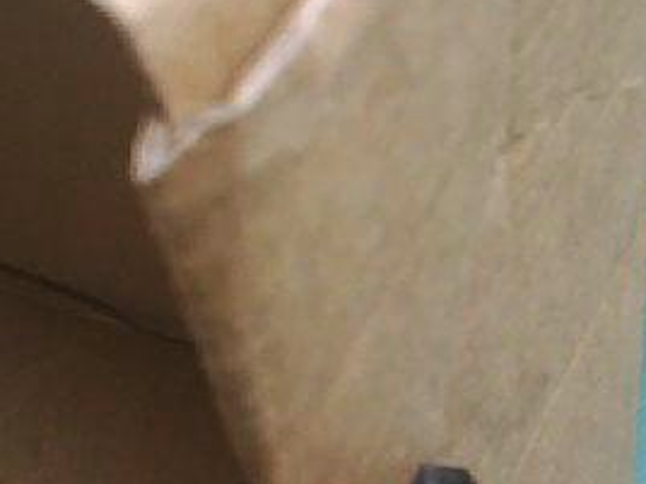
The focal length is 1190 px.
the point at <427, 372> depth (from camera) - 10 centimetres
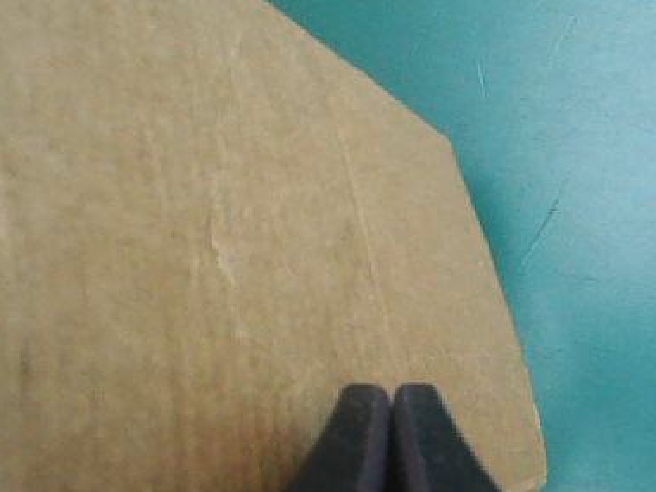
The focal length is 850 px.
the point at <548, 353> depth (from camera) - 28 centimetres
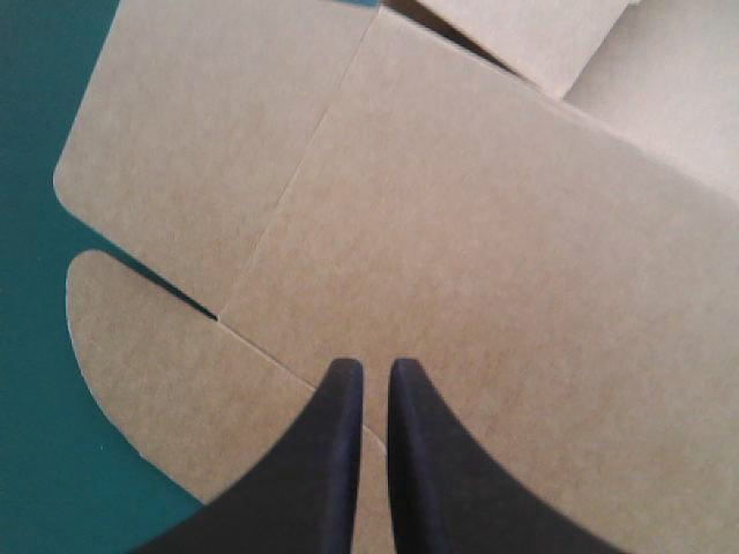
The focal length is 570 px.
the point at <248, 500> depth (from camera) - 7 centimetres
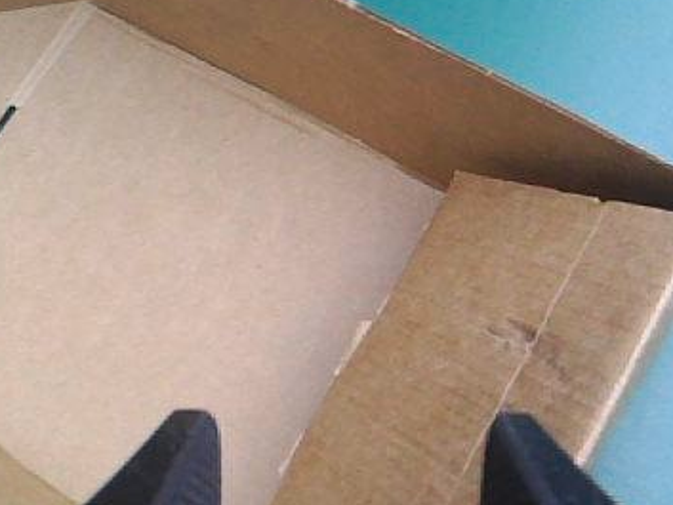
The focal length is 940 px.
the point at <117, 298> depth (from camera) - 37 centimetres
